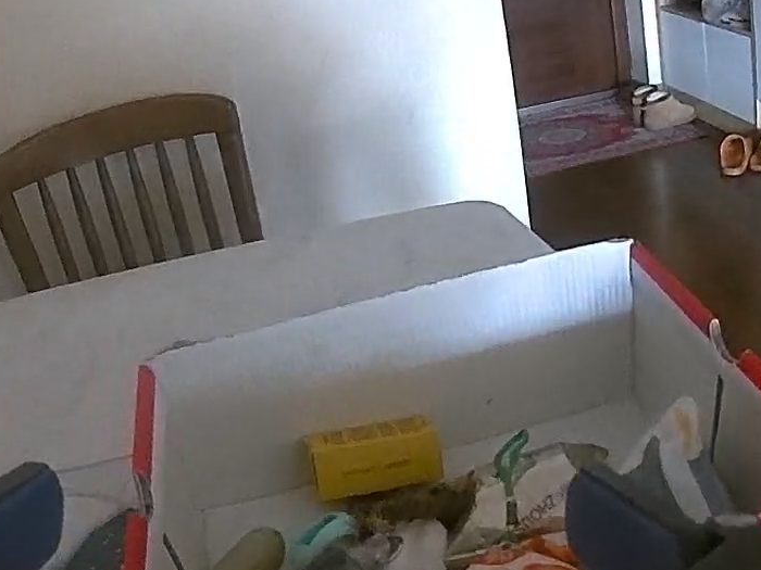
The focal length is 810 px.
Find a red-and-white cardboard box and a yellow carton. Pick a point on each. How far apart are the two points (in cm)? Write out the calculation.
Red-and-white cardboard box: pixel (581, 345), depth ≈ 44.9 cm
Yellow carton: pixel (375, 457), depth ≈ 42.4 cm
Difference across the image ≈ 13.3 cm
Depth difference = 44.9 − 42.4 = 2.5 cm
Distance = √(difference across the image² + depth difference²) = √(13.3² + 2.5²) = 13.5 cm
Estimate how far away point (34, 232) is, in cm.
136.5
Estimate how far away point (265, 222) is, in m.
1.515
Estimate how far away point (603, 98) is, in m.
3.112
